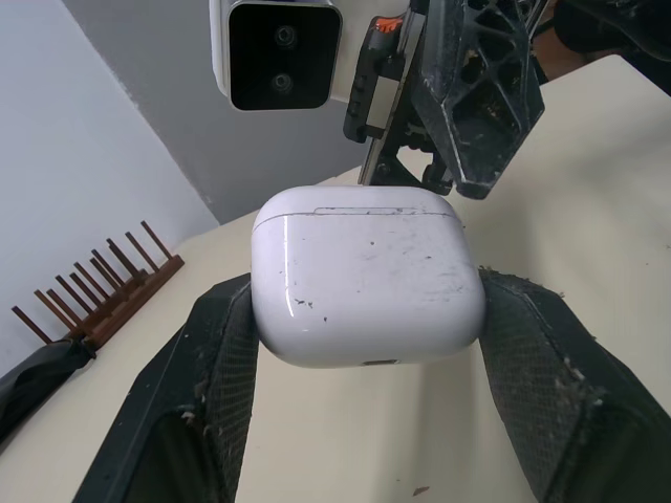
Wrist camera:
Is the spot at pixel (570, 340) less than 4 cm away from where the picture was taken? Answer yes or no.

no

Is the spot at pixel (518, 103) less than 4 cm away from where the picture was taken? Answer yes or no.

no

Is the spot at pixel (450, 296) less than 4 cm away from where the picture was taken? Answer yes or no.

no

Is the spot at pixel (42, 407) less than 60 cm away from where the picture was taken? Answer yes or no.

yes

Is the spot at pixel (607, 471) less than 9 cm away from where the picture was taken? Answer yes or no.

yes

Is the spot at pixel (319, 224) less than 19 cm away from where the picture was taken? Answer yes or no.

yes

